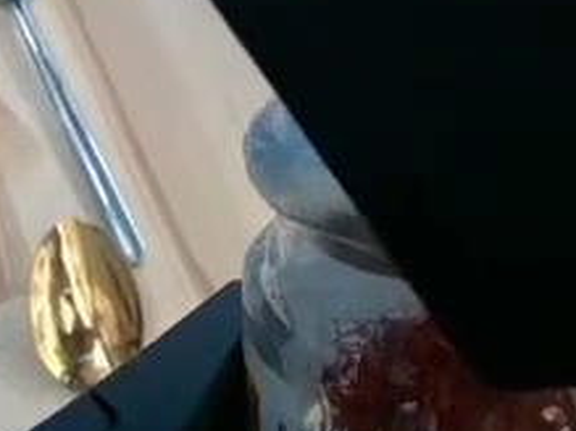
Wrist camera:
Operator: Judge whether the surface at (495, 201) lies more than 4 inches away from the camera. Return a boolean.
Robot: false
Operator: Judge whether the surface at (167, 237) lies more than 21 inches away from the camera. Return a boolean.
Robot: false
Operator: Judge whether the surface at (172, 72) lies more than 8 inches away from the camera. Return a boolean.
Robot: true
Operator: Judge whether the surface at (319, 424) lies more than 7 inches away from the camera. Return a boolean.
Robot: false
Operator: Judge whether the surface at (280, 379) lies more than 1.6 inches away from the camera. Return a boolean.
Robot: true
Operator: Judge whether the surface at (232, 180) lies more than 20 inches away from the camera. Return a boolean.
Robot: false
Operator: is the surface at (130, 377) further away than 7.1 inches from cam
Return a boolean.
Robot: false
